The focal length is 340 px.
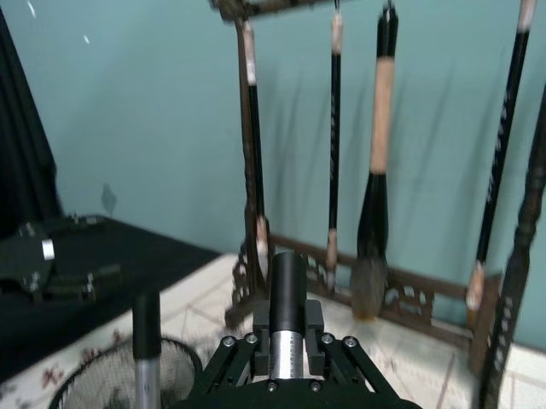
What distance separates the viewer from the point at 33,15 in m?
0.73

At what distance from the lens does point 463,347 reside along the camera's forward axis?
0.28 metres

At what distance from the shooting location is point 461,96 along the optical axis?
12.94 inches

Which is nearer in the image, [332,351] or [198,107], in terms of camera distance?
[332,351]

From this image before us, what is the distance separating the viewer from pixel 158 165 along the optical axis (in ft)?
2.09

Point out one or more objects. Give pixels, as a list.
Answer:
- water-based marker [287, 358]

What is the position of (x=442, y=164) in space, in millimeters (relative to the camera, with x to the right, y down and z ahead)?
(182, -42, 356)

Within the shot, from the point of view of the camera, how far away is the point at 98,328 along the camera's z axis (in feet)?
1.35

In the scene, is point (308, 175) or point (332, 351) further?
point (308, 175)

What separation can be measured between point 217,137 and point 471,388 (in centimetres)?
44.7

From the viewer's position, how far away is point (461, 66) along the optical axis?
0.32 meters

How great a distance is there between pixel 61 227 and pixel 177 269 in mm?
214

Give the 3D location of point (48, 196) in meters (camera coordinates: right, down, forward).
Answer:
(-0.594, -0.022, 0.888)

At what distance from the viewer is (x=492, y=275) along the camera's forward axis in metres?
0.25

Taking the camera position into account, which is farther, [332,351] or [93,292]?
[93,292]

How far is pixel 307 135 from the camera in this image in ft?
1.45

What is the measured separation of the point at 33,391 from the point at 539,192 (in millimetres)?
467

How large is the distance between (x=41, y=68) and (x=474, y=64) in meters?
0.88
